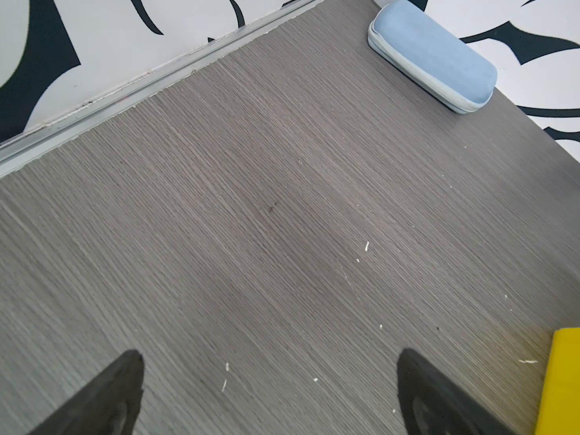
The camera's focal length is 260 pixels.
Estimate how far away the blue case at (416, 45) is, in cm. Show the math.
Physical size: about 17.5 cm
Opposite edges: (376, 14), (489, 100)
Apparent size = sqrt((489 - 376)^2 + (100 - 14)^2) = 142 px
Distance = focal length * physical size / apparent size = 260 * 17.5 / 142 = 32.0 cm
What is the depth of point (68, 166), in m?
0.22
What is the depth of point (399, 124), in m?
0.32
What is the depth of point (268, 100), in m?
0.29
